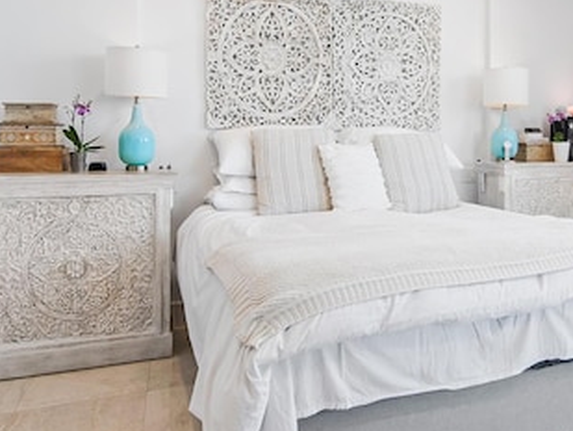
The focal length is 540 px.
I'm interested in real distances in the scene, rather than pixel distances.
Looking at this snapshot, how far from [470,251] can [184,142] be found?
209cm

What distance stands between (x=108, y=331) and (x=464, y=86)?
270 centimetres

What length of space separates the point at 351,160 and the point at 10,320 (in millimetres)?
1787

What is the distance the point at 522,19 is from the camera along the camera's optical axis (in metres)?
3.65

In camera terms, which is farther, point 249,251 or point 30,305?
point 30,305

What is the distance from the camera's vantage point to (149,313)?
9.57 feet

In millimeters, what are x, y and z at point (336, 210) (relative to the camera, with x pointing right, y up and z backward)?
(270, 32, -2758)

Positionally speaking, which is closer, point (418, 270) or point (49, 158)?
point (418, 270)

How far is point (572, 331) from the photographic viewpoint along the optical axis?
170 cm

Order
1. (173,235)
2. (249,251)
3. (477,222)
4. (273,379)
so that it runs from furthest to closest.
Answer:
(173,235) → (477,222) → (249,251) → (273,379)

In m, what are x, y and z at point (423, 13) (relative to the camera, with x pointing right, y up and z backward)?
(0.95, 1.39, -3.49)

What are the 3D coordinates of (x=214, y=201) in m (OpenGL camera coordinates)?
(-0.36, 0.09, -2.94)

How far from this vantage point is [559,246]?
5.63ft

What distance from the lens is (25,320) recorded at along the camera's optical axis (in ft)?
9.20

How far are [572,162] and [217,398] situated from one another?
2.97 m

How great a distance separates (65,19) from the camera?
307cm

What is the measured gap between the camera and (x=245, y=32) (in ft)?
10.7

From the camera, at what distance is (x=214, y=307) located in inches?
75.6

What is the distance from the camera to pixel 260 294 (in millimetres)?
1500

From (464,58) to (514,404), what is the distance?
2645 millimetres

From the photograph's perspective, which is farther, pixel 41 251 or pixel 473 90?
pixel 473 90

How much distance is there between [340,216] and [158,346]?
3.77ft

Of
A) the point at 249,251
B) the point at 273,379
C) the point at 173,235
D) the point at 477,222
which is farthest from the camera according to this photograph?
the point at 173,235
